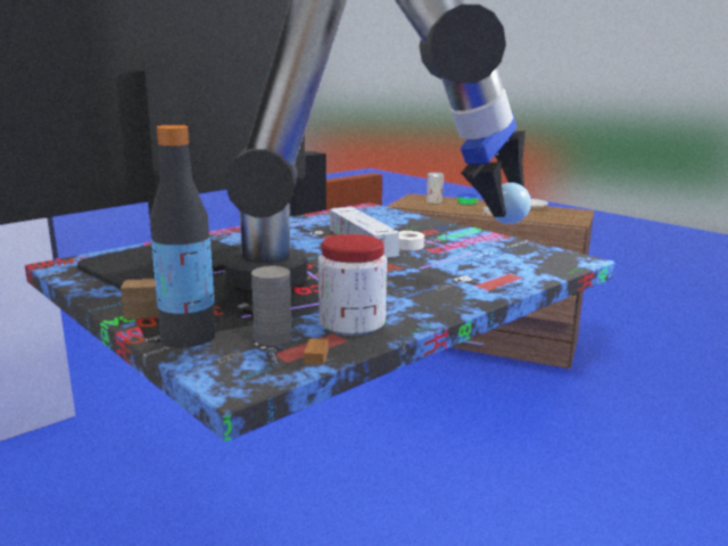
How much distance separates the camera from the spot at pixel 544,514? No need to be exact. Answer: 6 ft
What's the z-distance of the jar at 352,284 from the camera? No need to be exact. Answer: 2 ft
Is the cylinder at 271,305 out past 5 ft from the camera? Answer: No
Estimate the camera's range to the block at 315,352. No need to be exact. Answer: 2 ft
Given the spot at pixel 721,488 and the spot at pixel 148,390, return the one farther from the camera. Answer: The spot at pixel 148,390
